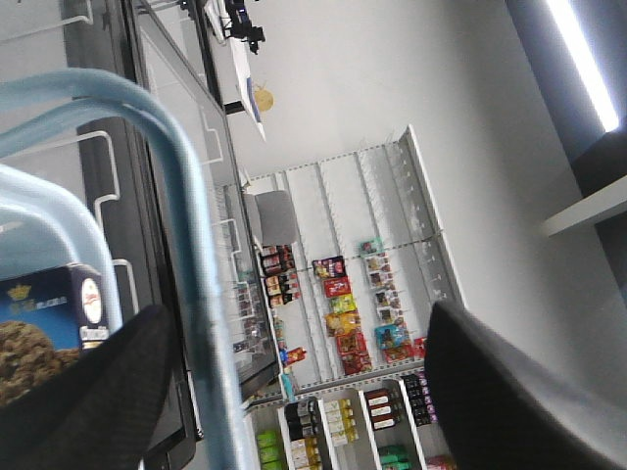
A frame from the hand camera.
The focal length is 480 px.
[INFO] closer: the spot at pixel (91, 444) or the spot at pixel (91, 19): The spot at pixel (91, 444).
[INFO] the spot at pixel (84, 395) or the spot at pixel (373, 202) nearer camera: The spot at pixel (84, 395).
[INFO] the spot at pixel (39, 286) depth from viewpoint: 235 mm.
[INFO] the spot at pixel (331, 215) or the spot at pixel (520, 410) in front: The spot at pixel (520, 410).
